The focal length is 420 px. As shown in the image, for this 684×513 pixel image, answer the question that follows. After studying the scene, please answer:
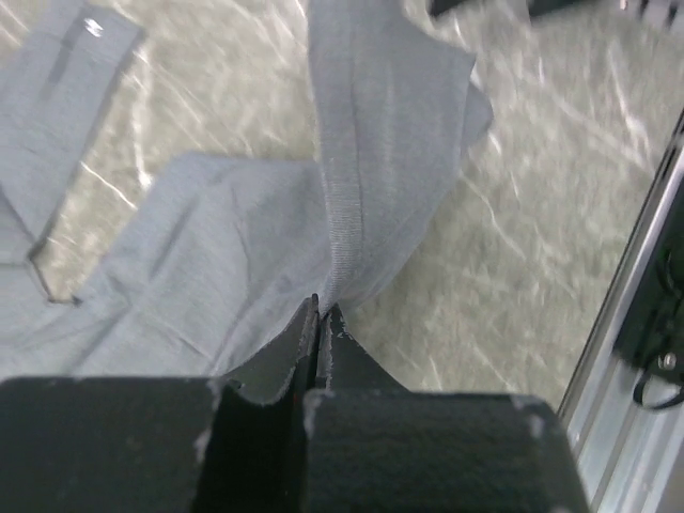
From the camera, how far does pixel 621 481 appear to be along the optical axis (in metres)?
0.347

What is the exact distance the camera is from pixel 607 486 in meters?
0.347

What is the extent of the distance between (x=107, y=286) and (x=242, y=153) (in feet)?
0.584

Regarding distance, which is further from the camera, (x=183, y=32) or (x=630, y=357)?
(x=183, y=32)

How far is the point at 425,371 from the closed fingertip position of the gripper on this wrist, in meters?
0.248

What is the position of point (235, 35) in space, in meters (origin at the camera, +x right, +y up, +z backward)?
(-0.108, 0.230, -0.427)

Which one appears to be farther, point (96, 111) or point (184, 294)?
point (96, 111)

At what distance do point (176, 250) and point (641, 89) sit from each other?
0.475 meters

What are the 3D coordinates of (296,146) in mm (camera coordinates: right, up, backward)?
(-42, 109, -405)

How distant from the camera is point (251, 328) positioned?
37.7 centimetres

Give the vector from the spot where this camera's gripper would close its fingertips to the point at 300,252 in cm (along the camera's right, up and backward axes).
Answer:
(-3.1, 2.4, -23.9)

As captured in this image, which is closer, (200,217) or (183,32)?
(200,217)

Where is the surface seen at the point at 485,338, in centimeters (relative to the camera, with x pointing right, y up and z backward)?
(12.9, -7.0, -37.1)

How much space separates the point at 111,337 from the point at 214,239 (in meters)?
0.128

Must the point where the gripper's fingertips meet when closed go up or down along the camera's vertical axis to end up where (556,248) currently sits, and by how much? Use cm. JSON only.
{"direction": "up", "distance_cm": 2.8}

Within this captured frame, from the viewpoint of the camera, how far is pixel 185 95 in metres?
0.418

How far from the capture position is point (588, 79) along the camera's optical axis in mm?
407

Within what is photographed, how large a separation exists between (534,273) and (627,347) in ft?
0.326

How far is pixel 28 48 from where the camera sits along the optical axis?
433 millimetres

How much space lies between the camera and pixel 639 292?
368 mm

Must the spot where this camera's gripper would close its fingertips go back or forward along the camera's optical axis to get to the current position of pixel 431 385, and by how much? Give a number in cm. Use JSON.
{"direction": "forward", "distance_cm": 21.7}

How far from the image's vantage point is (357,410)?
0.032 m

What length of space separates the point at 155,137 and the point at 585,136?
16.49 inches

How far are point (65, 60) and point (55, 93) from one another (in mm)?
38

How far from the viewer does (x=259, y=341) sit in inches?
14.77
